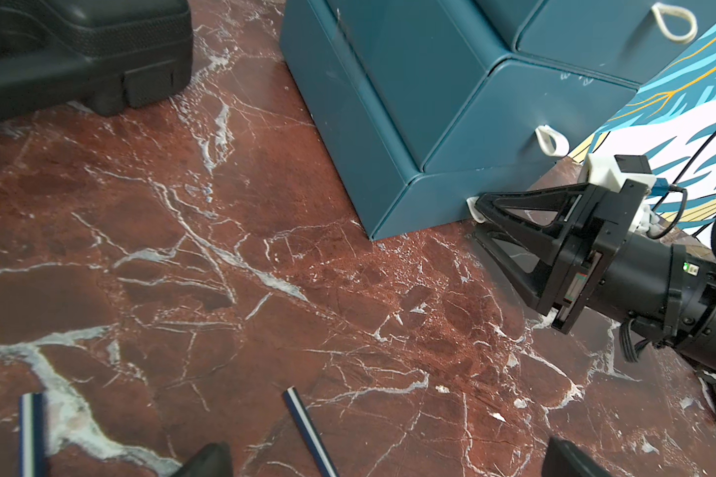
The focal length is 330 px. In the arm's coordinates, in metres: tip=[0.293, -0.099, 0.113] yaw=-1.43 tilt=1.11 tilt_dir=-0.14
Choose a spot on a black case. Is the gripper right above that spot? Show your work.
Black case: at (25, 43)
Where the gripper would land: (290, 473)
Error right in the picture ≈ -0.176 m
Error up in the picture ≈ 0.179 m
Picture right, in the arm's axes = (cos(yaw), sin(yaw)) = (cos(-1.43), sin(-1.43)) = (0.140, -0.990)
Picture up, in the arm's axes = (-sin(yaw), cos(yaw)) = (0.990, 0.140)
Move = error right × picture right + error up × picture up = -0.176 × (0.140, -0.990) + 0.179 × (0.990, 0.140) = (0.153, 0.199) m
Target = tip + move = (0.293, -0.099) + (0.153, 0.199) = (0.446, 0.100) m
Distance to move = √(0.153² + 0.199²) = 0.251 m
Lined up (within 0.02 m)? 0.251 ≥ 0.02, so no
